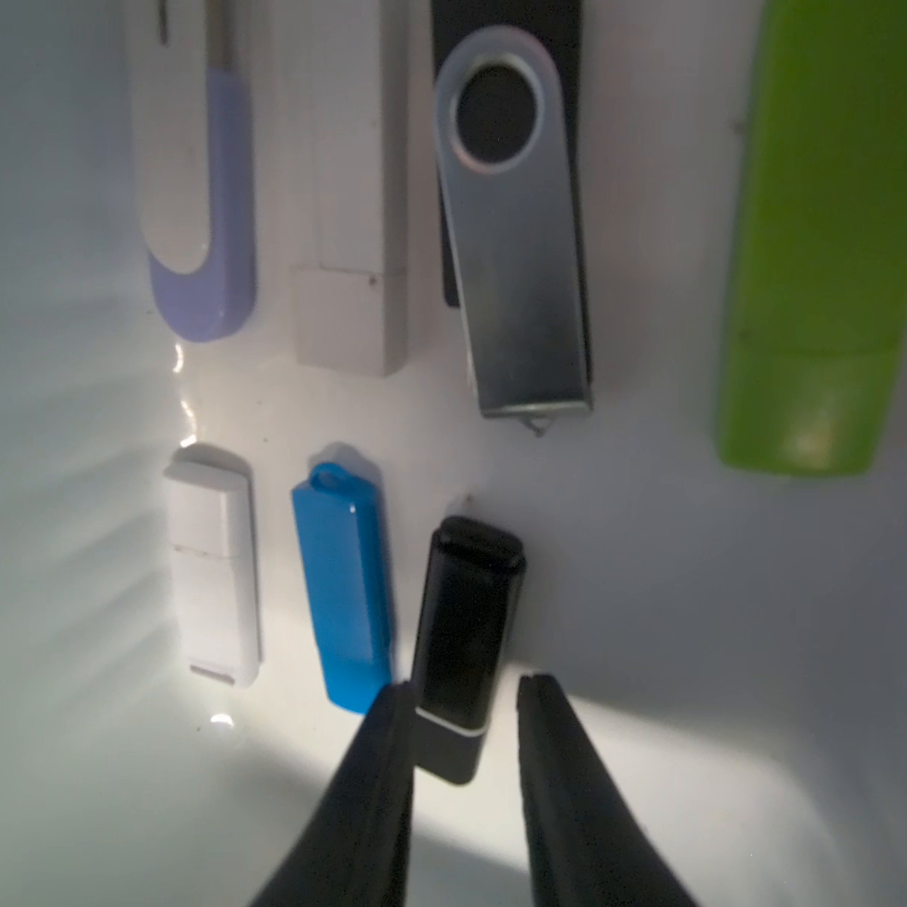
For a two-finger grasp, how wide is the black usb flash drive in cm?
1.6 cm

